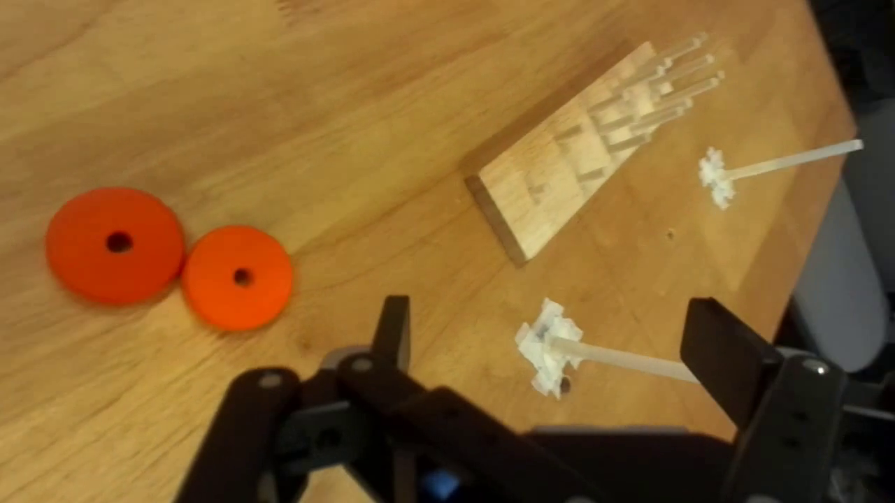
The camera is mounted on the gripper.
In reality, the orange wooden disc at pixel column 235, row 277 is 3.6 centimeters wide.
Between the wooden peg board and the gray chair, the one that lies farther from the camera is the gray chair.
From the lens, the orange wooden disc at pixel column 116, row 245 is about 16.3 centimeters away.
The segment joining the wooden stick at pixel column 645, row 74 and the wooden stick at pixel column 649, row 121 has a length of 4.3 centimeters.
